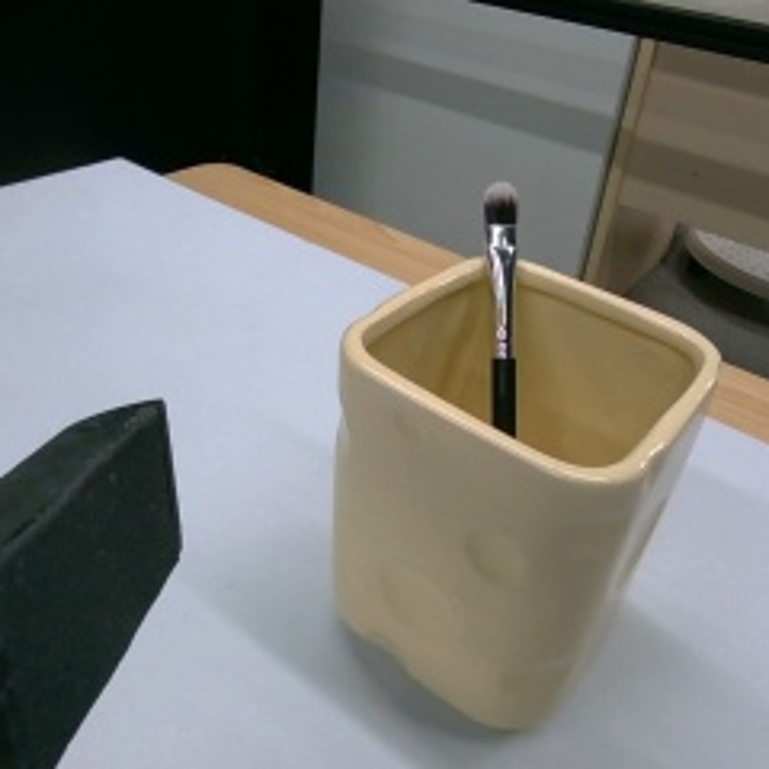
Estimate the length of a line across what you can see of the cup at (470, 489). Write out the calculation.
True size ≈ 12.4 cm
Edges: (381, 644), (587, 286)
Size in pixels = √((587 - 381)² + (644 - 286)²) = 413 px
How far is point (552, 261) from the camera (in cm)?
153.0
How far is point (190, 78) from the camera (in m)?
1.36
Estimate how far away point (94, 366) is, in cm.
33.3
